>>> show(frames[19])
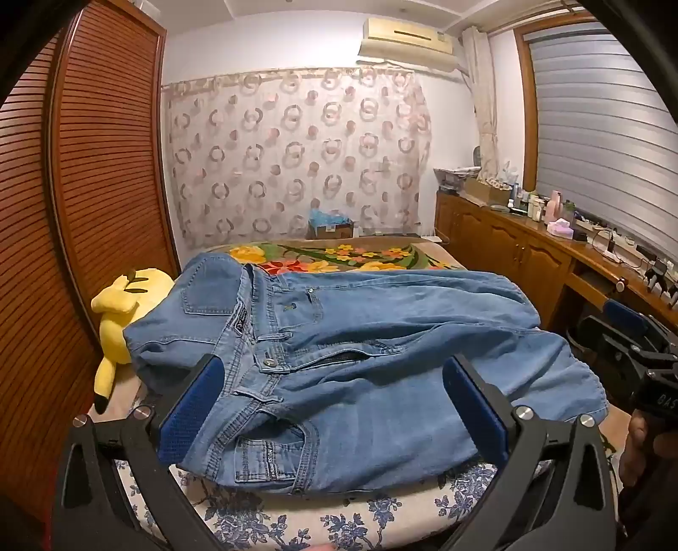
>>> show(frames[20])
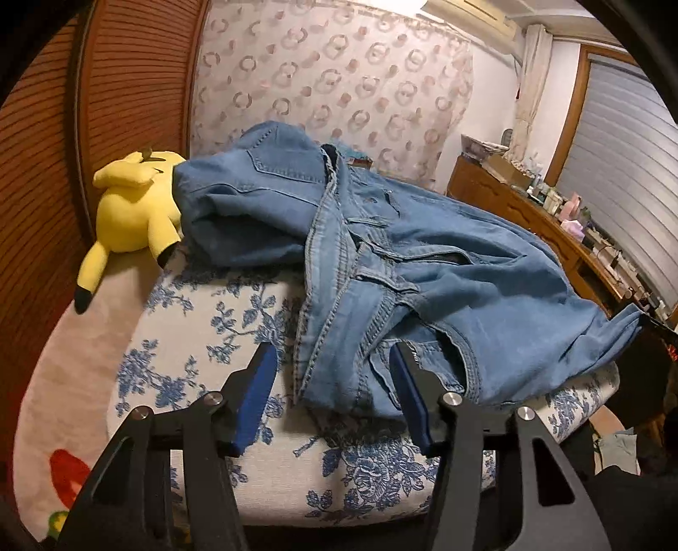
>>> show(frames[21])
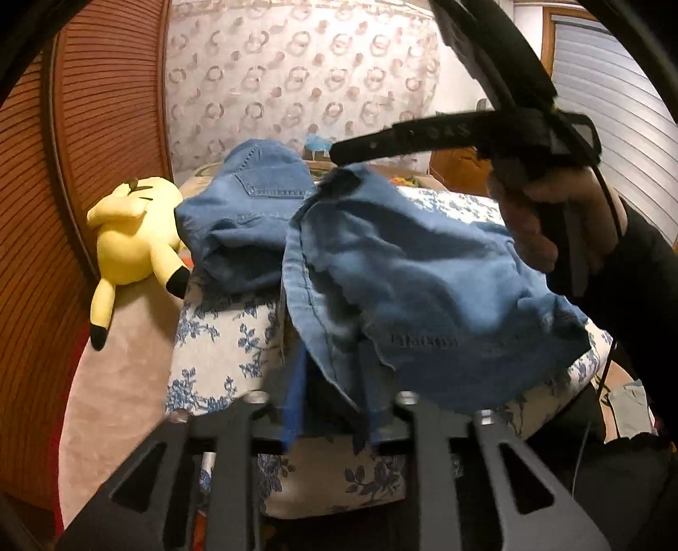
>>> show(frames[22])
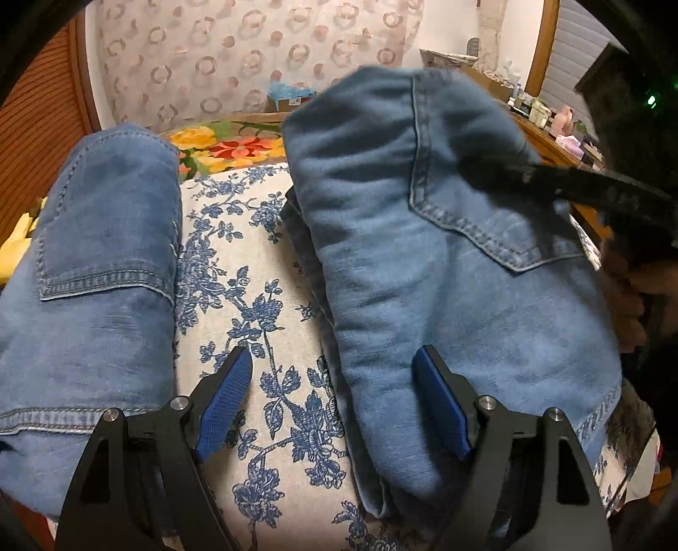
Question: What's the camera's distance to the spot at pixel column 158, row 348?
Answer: 0.3 feet

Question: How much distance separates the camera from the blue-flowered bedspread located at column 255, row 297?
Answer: 0.5 feet

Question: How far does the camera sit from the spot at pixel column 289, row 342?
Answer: 0.5 feet

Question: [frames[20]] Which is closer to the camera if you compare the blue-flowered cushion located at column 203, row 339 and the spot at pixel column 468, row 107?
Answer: the blue-flowered cushion located at column 203, row 339

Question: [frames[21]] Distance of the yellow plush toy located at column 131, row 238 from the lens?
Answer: 1.3 feet

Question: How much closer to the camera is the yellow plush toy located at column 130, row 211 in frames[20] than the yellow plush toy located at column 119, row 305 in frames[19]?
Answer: 0.3 feet

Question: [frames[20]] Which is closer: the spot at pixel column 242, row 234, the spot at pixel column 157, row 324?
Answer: the spot at pixel column 157, row 324

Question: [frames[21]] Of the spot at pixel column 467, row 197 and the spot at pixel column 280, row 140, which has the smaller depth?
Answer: the spot at pixel column 467, row 197

